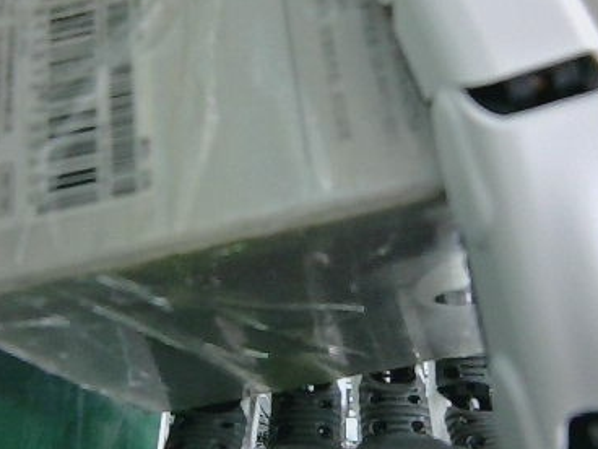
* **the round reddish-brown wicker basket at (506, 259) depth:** round reddish-brown wicker basket not found
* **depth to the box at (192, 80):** 99 mm
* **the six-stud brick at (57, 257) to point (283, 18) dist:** not in view
